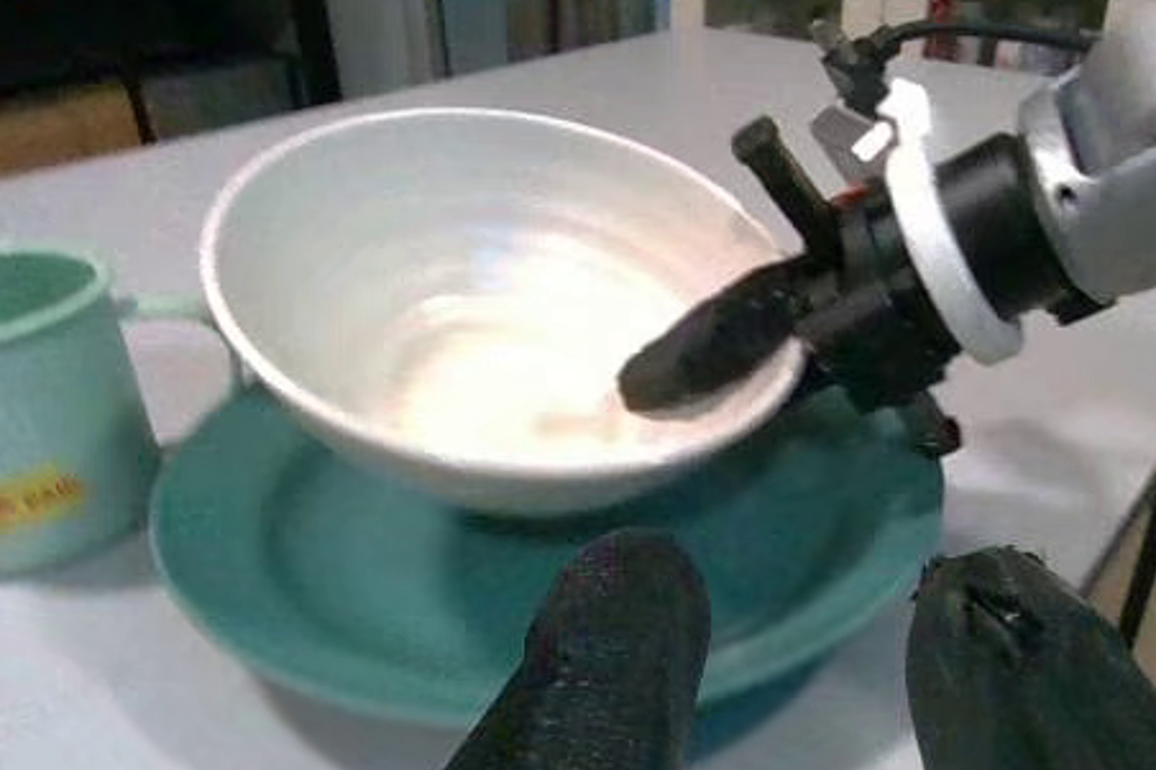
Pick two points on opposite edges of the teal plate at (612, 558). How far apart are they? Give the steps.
True size ≈ 20.6 cm
Opposite edges: (154, 554), (924, 561)
Size in pixels = sqrt((924 - 154)^2 + (561 - 554)^2) = 770 px
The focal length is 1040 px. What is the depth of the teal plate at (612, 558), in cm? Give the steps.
Depth = focal length * true size / size in pixels = 1040 * 20.6 / 770 = 27.8 cm
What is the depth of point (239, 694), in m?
0.276
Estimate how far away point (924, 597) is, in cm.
9.0
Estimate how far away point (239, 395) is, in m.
0.351
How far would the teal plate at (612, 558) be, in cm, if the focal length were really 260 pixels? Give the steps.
Depth = focal length * true size / size in pixels = 260 * 20.6 / 770 = 7.0 cm
